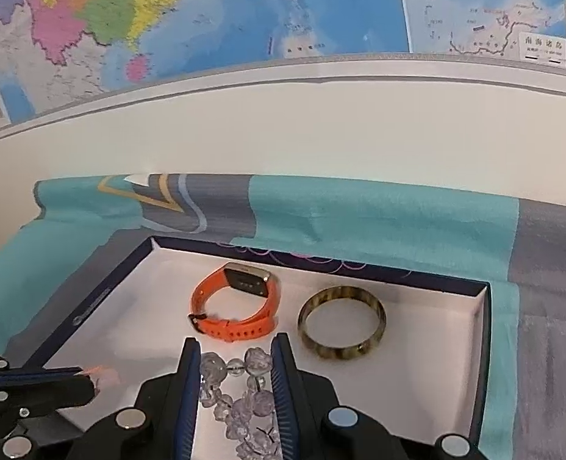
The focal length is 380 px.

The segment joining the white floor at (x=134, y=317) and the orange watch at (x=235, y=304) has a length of 9.1 cm.
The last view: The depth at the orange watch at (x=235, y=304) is 29.3 cm.
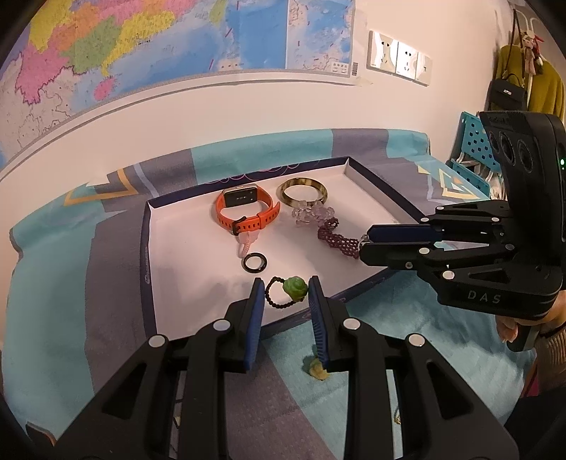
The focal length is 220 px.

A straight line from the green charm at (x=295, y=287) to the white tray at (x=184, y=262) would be 13.1 cm long.
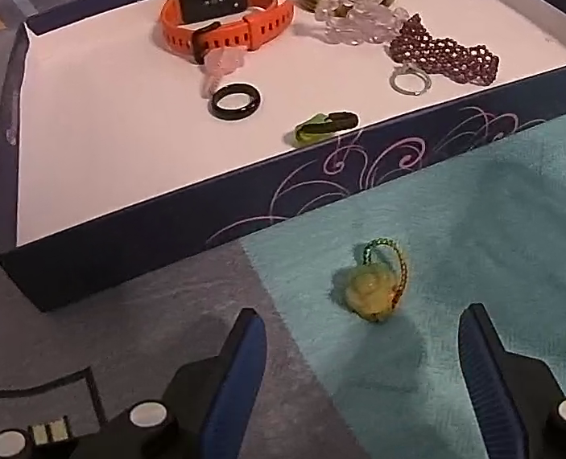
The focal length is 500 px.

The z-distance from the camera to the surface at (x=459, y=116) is 17.0 cm.
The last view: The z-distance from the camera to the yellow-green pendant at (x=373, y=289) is 14.8 cm.
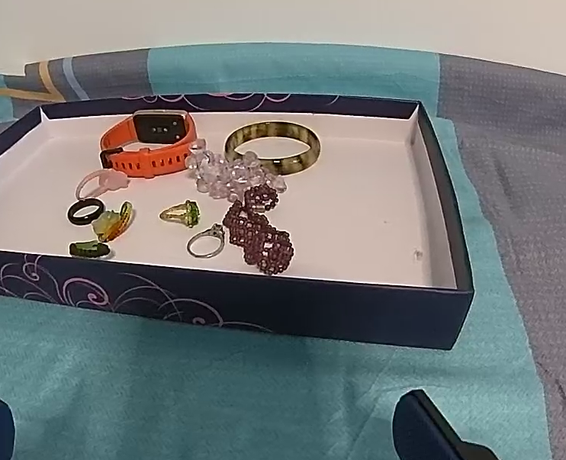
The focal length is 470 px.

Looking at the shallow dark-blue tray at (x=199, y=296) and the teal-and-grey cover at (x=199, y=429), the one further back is the shallow dark-blue tray.
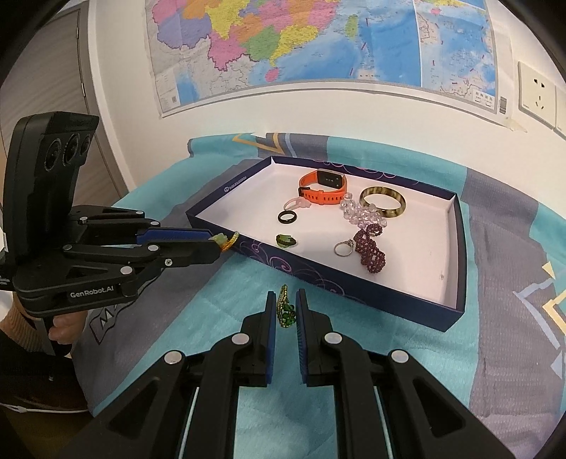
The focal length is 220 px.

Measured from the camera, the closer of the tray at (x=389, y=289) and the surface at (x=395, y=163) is the tray at (x=389, y=289).
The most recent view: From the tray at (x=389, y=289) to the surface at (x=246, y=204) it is 22.3 cm.
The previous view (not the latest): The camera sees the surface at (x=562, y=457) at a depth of 13.3 cm.
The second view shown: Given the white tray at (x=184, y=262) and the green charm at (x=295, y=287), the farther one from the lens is the white tray.
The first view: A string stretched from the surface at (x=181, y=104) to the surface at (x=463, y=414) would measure 37.2 cm.
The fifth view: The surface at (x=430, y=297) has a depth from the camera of 15.5 cm.
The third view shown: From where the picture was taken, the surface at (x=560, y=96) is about 18.7 cm away.
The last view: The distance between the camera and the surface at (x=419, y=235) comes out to 21.0 cm.
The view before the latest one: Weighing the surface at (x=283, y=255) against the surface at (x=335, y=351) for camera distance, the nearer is the surface at (x=335, y=351).
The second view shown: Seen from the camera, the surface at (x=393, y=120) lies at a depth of 44.3 cm.
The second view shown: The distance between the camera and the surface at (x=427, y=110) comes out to 46.7 cm.
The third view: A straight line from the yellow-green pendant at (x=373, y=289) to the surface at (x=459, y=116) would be 7.4 cm long.
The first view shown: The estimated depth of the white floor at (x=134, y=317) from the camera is 29.8 cm.
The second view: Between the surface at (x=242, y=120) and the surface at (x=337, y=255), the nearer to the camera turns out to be the surface at (x=337, y=255).
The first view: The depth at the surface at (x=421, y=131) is 29.0 cm.
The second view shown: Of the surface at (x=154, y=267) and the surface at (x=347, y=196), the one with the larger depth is the surface at (x=347, y=196).
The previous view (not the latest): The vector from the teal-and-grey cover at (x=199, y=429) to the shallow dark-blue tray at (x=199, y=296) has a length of 5.2 cm.
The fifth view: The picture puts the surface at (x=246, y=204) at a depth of 29.7 cm.
